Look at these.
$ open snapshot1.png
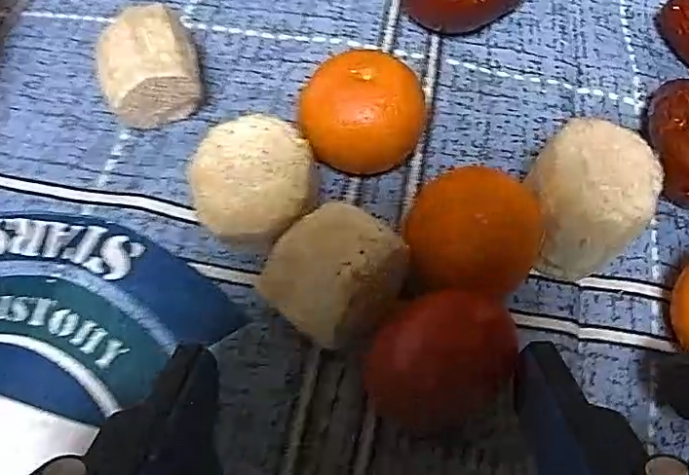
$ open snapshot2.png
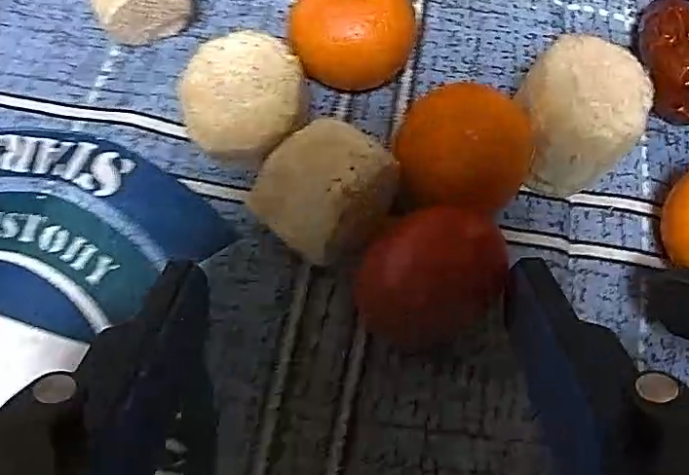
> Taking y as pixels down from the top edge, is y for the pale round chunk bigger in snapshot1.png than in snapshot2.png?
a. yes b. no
a.
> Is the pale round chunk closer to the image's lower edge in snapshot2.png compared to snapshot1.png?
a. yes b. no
b.
